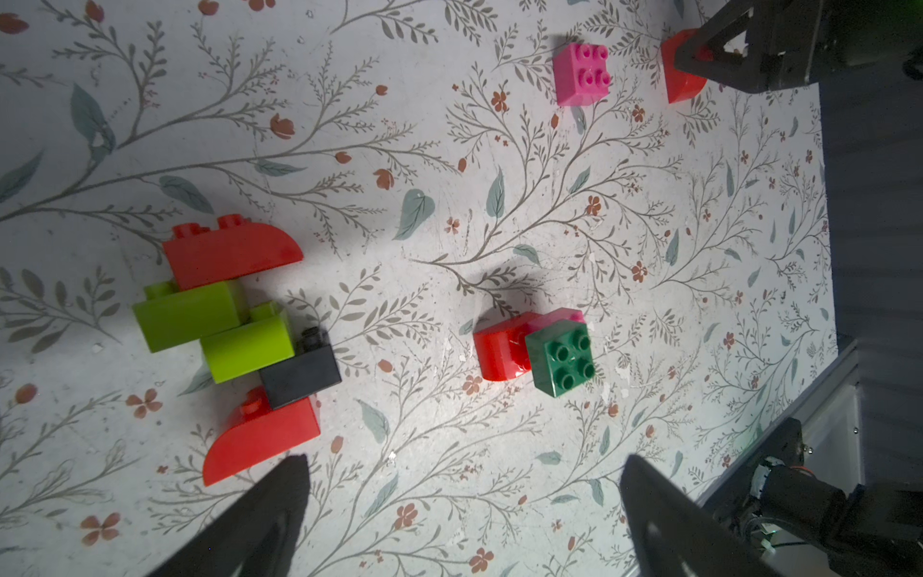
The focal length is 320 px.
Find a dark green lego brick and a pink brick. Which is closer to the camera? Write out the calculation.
Dark green lego brick: pixel (555, 345), depth: about 17.7 cm
Pink brick: pixel (581, 77), depth: about 22.3 cm
Compare the depths: 17.7 < 22.3
Closer to the camera: dark green lego brick
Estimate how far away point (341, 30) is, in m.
0.17
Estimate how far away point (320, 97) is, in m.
0.17
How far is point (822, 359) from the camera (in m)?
0.45
